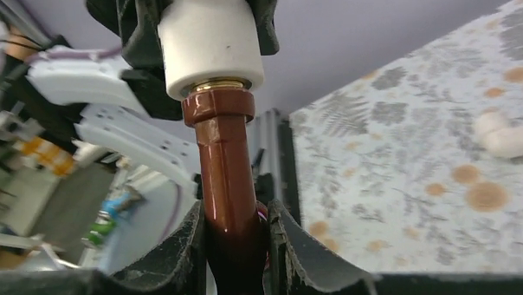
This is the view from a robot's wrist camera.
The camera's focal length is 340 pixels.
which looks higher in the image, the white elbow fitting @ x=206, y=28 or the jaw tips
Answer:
The white elbow fitting @ x=206, y=28.
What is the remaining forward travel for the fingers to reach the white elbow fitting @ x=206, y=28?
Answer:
About 2.7 centimeters.
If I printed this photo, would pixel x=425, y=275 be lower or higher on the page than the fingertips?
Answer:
Lower.
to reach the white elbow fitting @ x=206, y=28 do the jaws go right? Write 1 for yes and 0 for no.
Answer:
0
